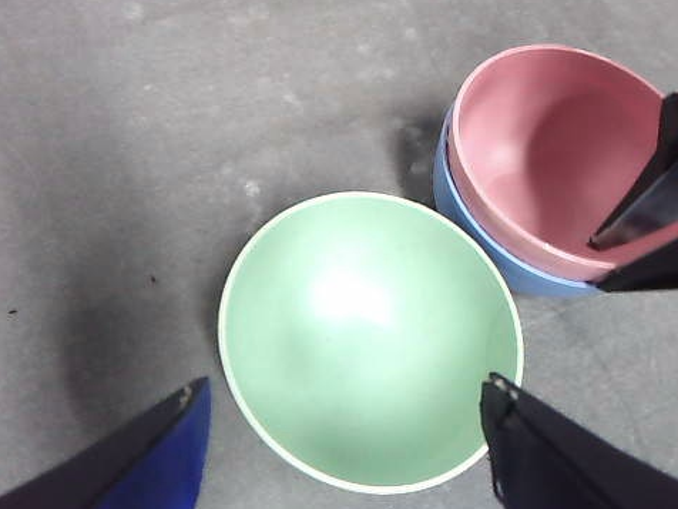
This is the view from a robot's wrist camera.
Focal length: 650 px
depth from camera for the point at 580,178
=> approximately 422 mm
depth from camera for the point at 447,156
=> approximately 358 mm
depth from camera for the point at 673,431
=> approximately 400 mm
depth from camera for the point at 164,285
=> approximately 383 mm
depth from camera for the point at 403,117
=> approximately 469 mm
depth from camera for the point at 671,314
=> approximately 436 mm
